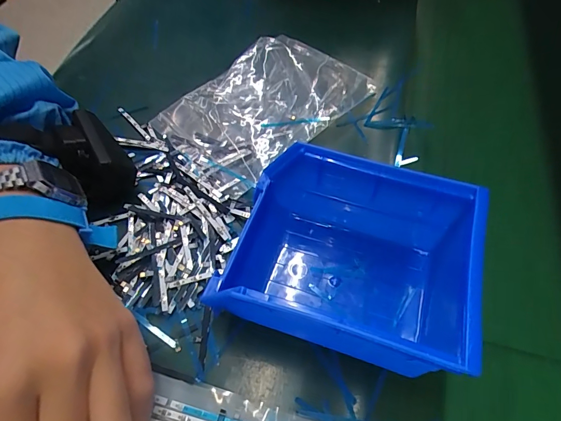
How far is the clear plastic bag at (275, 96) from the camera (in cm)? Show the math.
Edge pixels: (189, 173), (338, 60)
Actual span ~ 17.4 cm
Span in the image = sqrt((338 - 189)**2 + (173 - 60)**2) = 187 px
Focal length ~ 370 px
Depth = focal length * actual span / span in the image = 370 * 17.4 / 187 = 34.4 cm
